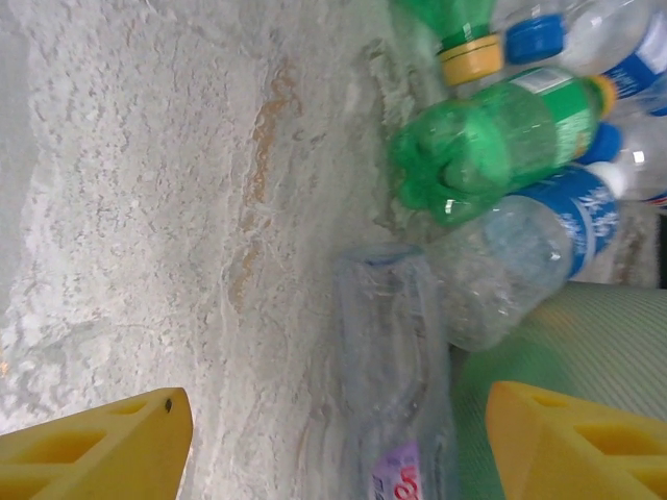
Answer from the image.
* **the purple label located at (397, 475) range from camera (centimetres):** 19
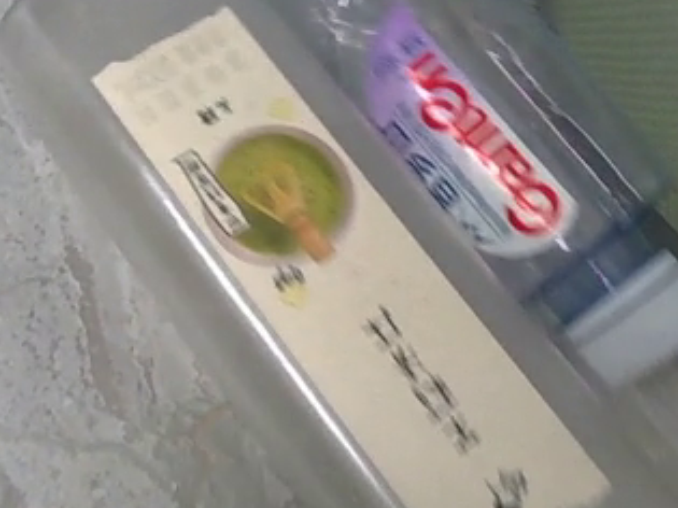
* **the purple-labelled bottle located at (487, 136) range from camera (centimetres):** 18
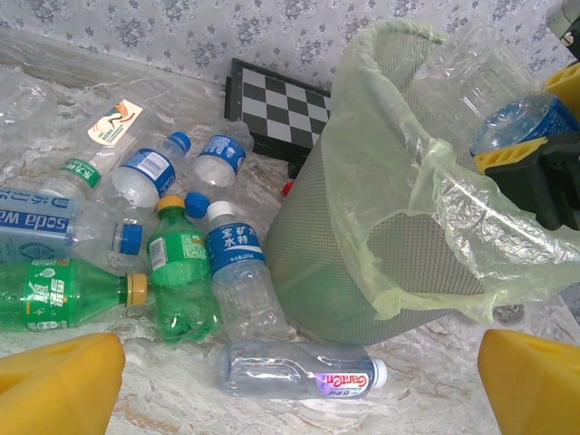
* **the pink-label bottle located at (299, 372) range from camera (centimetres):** 34
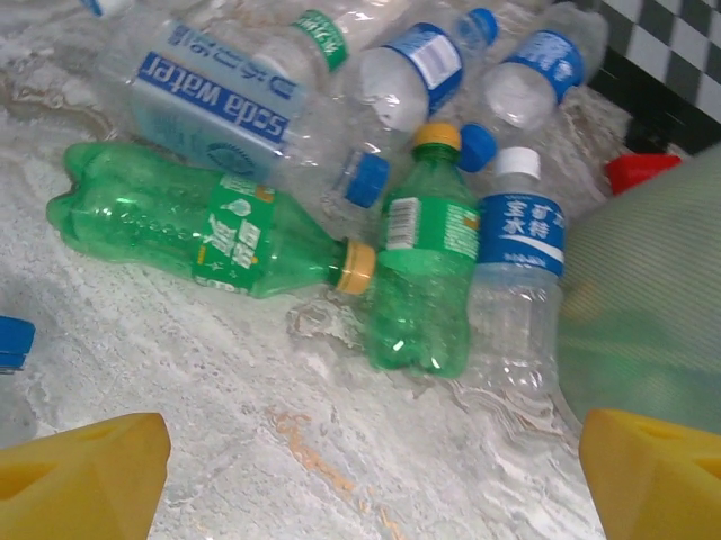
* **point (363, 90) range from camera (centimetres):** 27
